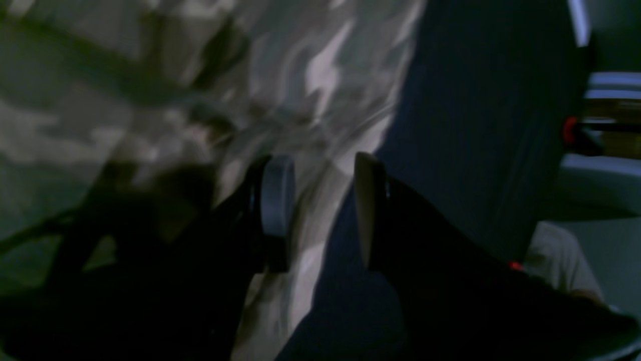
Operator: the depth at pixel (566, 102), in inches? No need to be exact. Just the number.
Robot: 17
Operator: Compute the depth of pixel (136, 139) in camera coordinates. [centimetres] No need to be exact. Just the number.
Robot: 10
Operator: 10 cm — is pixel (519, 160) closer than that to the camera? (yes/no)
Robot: No.
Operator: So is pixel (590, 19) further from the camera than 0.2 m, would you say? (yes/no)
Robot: Yes.
